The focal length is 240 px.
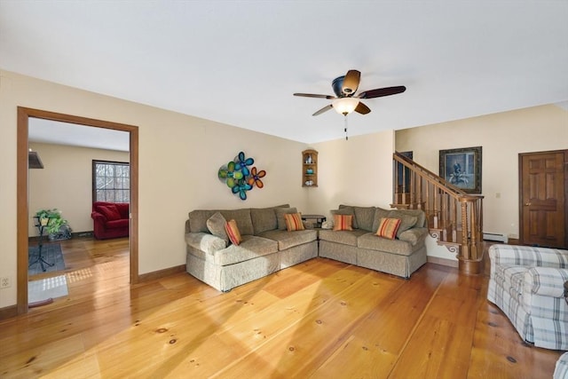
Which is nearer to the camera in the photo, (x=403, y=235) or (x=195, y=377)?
(x=195, y=377)

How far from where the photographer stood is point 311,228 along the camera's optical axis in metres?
4.61

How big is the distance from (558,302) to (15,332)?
4.70 metres

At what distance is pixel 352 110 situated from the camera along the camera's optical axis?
2.56 m

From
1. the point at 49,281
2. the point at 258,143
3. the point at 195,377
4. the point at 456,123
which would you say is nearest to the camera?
the point at 195,377

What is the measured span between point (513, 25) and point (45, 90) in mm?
4370

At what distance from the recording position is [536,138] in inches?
195

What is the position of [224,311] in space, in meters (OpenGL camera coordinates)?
(-0.64, -1.31, -2.52)

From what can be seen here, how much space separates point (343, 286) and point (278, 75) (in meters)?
2.73

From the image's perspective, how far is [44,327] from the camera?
2250 millimetres

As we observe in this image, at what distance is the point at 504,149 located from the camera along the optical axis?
5305mm

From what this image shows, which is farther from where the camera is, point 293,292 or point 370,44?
point 293,292

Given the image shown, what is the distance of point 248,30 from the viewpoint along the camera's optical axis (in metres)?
1.76

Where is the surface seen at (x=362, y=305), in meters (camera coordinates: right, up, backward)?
(0.88, -1.31, -2.65)

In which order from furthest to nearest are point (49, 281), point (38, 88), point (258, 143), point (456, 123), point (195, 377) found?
point (456, 123) → point (258, 143) → point (49, 281) → point (38, 88) → point (195, 377)

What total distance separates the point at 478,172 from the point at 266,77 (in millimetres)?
5759

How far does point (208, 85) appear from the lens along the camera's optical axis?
106 inches

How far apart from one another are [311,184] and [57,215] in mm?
5018

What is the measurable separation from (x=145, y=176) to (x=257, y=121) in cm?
195

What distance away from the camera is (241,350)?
1928 mm

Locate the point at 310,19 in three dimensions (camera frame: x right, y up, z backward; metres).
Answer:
(0.18, 1.18, -1.63)

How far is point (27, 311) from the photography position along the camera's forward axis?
2488 mm
